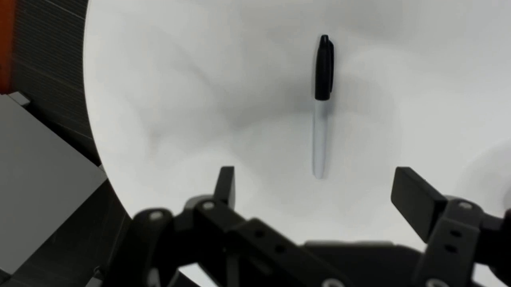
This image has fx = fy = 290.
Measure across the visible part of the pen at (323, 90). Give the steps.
Actual span: about 14.4 cm
Opposite edges: (319, 178), (326, 35)
Span in the image = sqrt((326 - 319)^2 + (178 - 35)^2) = 143 px
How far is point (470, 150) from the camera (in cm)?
28.4
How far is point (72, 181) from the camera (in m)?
1.084
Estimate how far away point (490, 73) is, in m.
0.251
